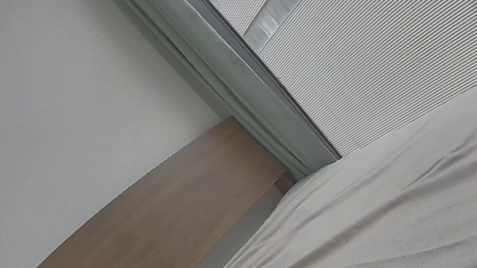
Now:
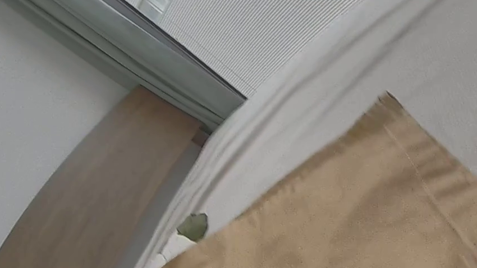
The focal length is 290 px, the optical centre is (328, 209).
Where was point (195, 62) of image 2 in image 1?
[292, 107]
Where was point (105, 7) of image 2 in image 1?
[211, 31]
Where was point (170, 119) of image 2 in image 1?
[256, 159]
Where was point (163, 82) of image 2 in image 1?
[257, 120]
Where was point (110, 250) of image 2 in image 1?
out of view
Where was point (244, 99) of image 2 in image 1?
[336, 157]
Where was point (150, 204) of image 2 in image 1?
[216, 244]
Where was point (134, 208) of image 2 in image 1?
[199, 245]
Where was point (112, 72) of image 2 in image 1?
[208, 97]
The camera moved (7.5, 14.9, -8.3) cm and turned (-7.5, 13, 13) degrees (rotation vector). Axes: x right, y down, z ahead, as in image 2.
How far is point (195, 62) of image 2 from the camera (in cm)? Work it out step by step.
In image 1: (292, 107)
Lens distortion: too large to triangulate
Depth ≈ 116.0 cm
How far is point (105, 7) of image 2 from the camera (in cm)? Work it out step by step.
In image 1: (211, 31)
Lens distortion: too large to triangulate
Depth ≈ 90.6 cm
